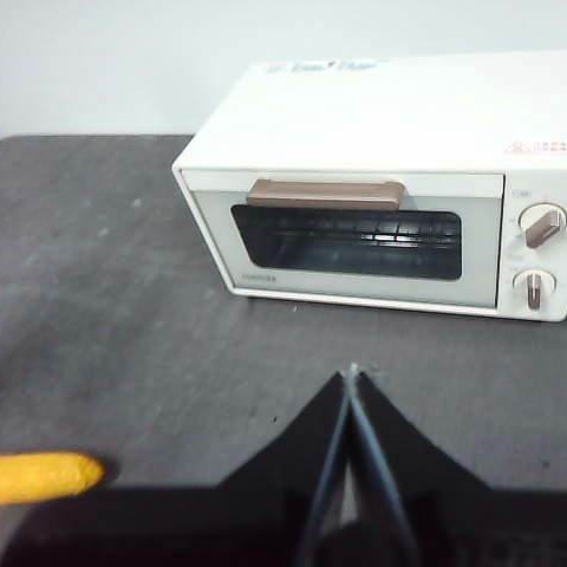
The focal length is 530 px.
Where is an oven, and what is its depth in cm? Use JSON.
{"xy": [390, 190], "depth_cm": 43.1}
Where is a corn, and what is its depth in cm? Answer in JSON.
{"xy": [30, 478], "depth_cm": 46.5}
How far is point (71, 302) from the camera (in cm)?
66.9
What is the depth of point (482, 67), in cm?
52.5
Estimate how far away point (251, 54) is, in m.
0.801
